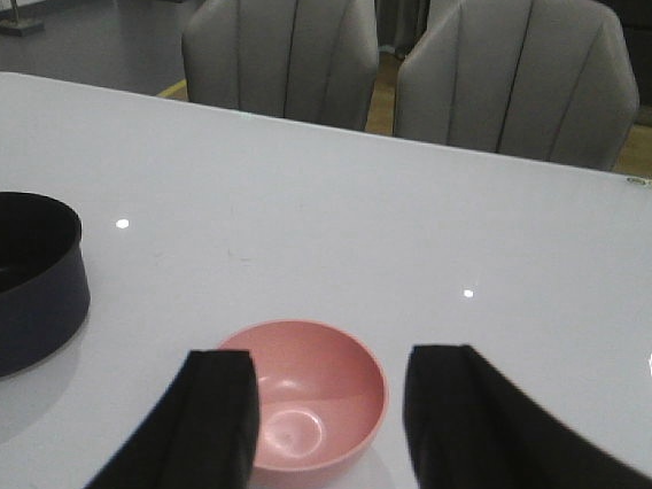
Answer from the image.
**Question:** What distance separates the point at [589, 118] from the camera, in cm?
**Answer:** 114.2 centimeters.

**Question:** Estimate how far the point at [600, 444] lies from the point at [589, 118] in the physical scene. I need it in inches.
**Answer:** 34.4 inches.

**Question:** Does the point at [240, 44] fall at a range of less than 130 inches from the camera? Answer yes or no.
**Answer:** Yes.

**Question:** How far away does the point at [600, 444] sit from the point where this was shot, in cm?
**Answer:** 43.6 centimeters.

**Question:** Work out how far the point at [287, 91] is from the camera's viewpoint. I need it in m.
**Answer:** 1.430 meters.

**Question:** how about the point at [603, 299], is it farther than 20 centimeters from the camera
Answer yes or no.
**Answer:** Yes.

